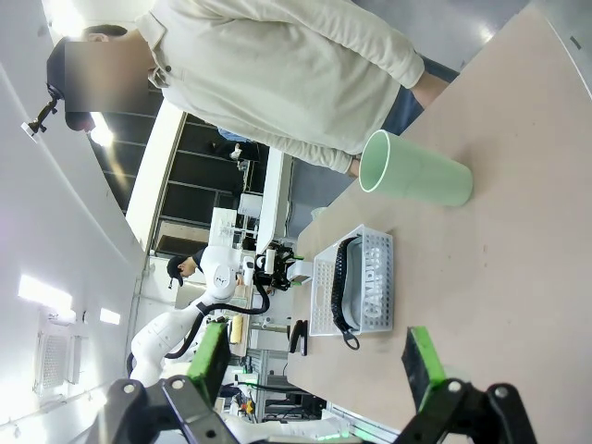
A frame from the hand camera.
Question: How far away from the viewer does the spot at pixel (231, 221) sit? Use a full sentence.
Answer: The range from the camera to the spot at pixel (231, 221) is 5.495 metres.

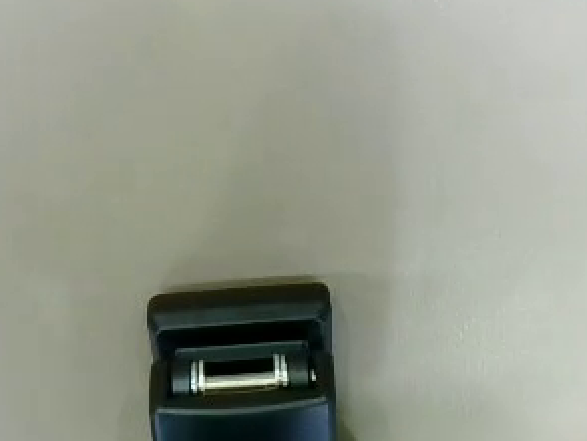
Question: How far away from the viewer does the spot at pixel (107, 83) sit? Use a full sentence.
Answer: The range from the camera to the spot at pixel (107, 83) is 0.115 metres.

